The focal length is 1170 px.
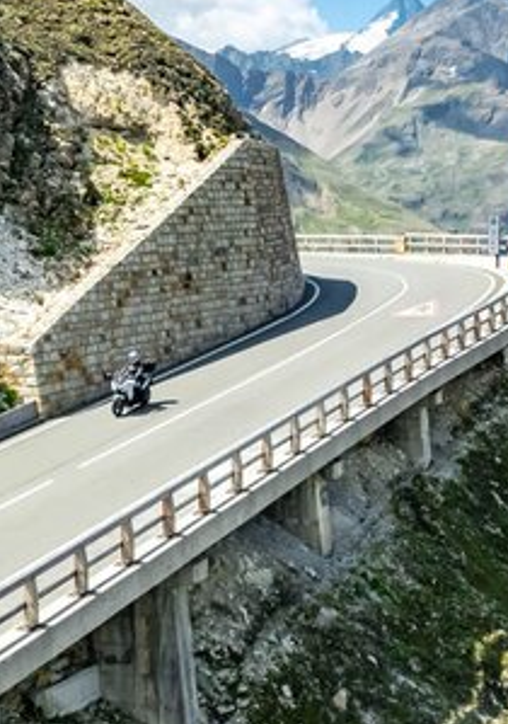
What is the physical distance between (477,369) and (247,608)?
47.4ft

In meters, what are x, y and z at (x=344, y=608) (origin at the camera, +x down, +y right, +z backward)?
(4.59, 1.73, -22.36)

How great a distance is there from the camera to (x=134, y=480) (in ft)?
71.7

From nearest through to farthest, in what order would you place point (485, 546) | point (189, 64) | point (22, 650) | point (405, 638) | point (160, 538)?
1. point (22, 650)
2. point (160, 538)
3. point (405, 638)
4. point (485, 546)
5. point (189, 64)

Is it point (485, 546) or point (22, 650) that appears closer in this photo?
point (22, 650)

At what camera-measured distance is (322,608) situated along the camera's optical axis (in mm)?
22033

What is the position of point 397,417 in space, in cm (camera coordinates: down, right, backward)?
(133, 348, -2815)

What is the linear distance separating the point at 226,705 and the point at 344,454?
7.46 m

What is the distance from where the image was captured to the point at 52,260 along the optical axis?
3126cm

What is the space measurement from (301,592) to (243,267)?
1694 centimetres

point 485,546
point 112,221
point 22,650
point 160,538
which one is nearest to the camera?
point 22,650

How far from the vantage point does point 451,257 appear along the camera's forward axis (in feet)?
192

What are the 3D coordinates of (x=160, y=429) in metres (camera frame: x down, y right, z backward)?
(1.42, -1.96, -25.77)

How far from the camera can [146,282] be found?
105 feet

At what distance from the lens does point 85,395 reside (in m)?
29.3

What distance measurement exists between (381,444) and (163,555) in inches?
460

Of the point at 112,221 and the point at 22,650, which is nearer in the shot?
the point at 22,650

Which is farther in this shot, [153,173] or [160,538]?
[153,173]

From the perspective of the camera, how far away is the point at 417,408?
28289mm

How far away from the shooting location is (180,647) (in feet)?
58.8

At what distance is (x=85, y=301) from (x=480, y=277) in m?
23.4

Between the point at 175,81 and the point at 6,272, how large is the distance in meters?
13.4

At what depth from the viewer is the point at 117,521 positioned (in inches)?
648
